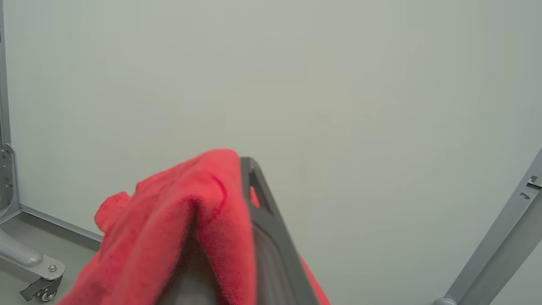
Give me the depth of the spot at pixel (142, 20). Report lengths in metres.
0.516 m
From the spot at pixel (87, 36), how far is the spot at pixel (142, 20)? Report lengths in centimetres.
12.0 cm
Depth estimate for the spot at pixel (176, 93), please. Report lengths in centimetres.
56.0 cm
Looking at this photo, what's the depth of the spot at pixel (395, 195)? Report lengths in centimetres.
58.2 cm
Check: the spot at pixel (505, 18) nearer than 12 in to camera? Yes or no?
no
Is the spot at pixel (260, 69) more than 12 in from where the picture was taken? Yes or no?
yes
